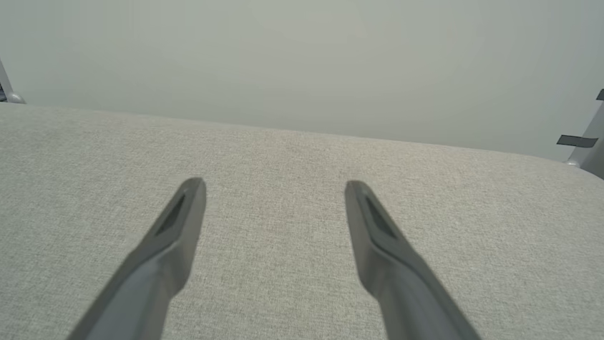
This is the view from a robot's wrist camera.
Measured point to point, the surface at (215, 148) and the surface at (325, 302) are 8.6 inches apart.
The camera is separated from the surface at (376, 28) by 22.7 inches.
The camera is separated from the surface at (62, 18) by 23.7 inches.
